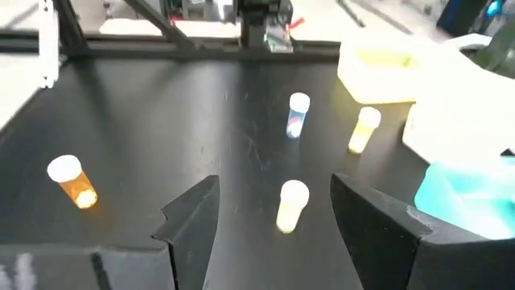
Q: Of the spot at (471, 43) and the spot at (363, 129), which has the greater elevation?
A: the spot at (471, 43)
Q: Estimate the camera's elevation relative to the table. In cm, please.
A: 27.1cm
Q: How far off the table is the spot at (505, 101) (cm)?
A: 11.5cm
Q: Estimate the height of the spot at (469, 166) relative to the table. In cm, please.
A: 5.3cm
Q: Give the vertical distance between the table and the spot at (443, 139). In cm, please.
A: 3.8cm
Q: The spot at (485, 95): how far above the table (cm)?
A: 11.5cm
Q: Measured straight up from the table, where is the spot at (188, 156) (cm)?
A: 0.0cm
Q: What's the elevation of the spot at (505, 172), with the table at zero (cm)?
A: 4.4cm
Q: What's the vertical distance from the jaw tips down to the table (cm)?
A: 18.0cm
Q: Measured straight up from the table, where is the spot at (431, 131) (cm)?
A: 3.9cm
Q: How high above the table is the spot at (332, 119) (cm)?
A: 0.0cm
